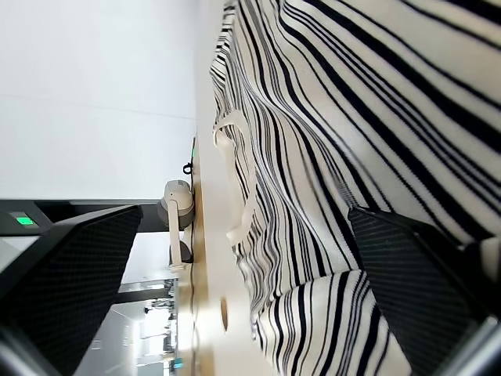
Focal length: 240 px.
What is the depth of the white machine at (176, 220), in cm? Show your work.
Physical size ≈ 26.9 cm
Edge pixels: (173, 180), (181, 268)
Apparent size = √((181 - 173)² + (268 - 180)²) = 88 px
Depth = focal length × physical size / apparent size = 240 × 26.9 / 88 = 73.4 cm
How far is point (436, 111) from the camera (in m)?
0.081
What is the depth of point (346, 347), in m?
0.109
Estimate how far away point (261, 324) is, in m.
0.183
